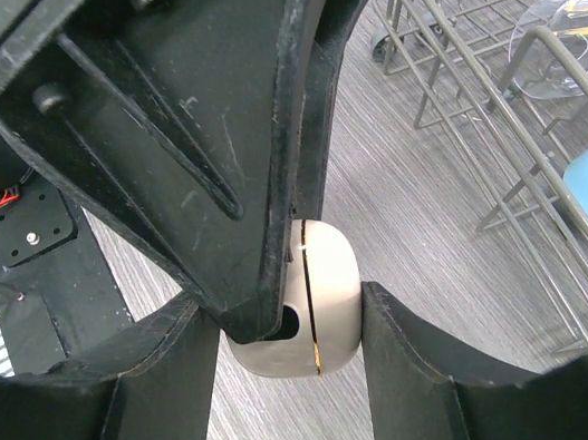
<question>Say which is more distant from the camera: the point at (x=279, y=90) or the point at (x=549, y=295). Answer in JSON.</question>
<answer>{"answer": "point at (x=549, y=295)"}</answer>
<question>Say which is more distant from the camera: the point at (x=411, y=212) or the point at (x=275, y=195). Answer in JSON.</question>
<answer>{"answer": "point at (x=411, y=212)"}</answer>
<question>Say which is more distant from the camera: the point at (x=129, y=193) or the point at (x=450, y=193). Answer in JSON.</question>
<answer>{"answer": "point at (x=450, y=193)"}</answer>
